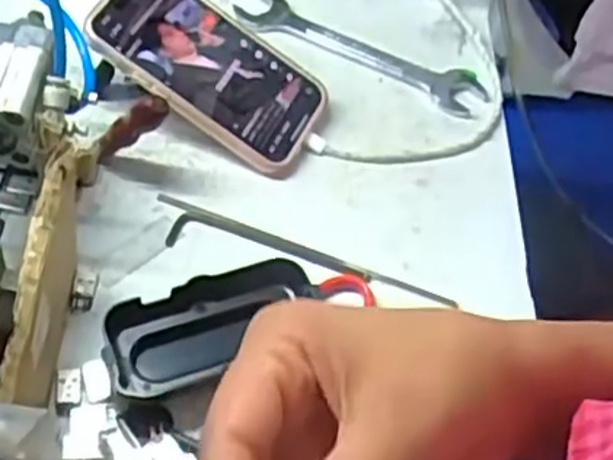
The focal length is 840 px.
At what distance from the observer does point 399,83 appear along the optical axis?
571 mm

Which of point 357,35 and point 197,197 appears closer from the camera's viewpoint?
point 197,197

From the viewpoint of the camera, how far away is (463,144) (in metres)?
0.542

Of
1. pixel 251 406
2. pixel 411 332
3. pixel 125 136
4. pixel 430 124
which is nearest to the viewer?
pixel 251 406

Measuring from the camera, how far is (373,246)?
0.500 meters

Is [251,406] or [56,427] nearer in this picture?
[251,406]

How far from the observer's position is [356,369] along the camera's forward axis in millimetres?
244

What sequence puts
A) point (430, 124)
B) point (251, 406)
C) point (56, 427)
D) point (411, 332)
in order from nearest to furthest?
point (251, 406) < point (411, 332) < point (56, 427) < point (430, 124)

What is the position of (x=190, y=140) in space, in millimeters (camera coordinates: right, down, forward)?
(-73, -56, 517)

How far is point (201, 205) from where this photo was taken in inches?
19.34

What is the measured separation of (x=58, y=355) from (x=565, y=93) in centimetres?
80.1

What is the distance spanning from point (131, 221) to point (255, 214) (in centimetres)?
7.2

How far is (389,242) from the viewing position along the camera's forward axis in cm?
50.1

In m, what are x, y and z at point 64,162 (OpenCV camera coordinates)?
(-0.108, -0.030, 0.366)

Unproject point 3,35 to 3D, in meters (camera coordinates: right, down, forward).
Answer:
(-0.150, -0.096, 0.396)

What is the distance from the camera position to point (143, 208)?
48.4cm

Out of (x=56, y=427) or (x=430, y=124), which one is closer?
(x=56, y=427)

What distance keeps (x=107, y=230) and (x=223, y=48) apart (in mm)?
137

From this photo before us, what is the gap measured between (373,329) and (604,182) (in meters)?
0.879

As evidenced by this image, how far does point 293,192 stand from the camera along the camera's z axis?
504mm

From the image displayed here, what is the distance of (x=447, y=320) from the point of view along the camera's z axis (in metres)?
0.265

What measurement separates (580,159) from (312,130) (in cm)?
62.3

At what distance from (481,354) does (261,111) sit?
0.951ft
